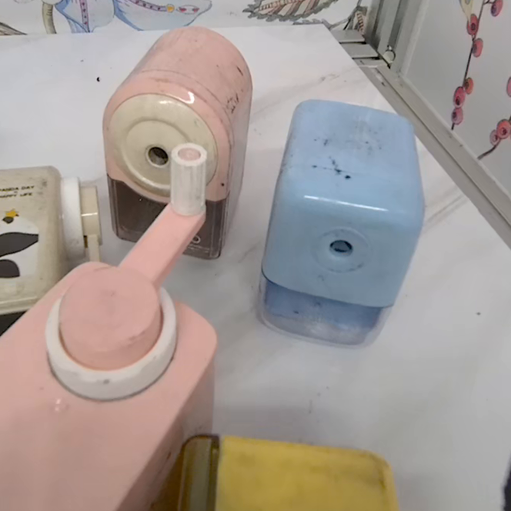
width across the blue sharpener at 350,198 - 0.050 meters.
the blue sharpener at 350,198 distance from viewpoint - 0.172 meters.
